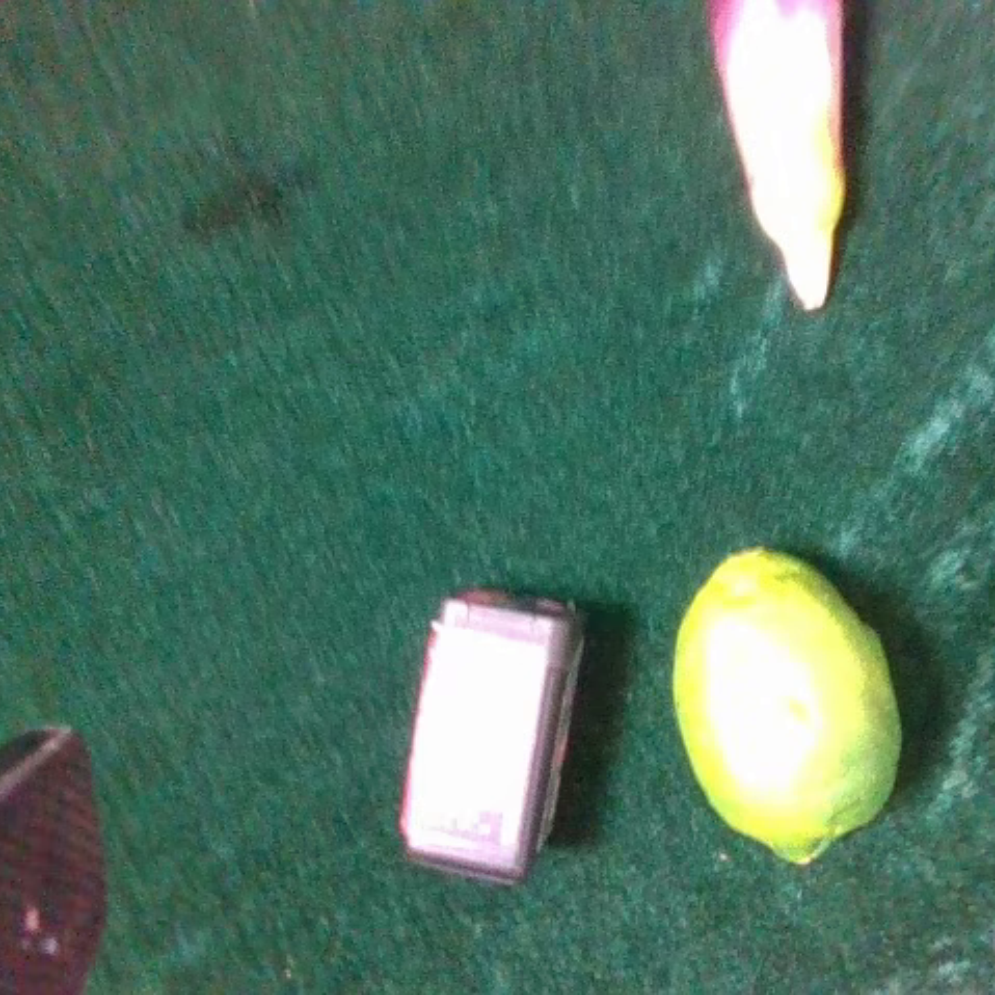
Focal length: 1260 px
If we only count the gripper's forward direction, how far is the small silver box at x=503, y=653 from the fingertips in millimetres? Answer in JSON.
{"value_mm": 211}
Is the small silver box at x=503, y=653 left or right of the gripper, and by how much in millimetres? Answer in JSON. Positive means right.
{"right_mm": -20}
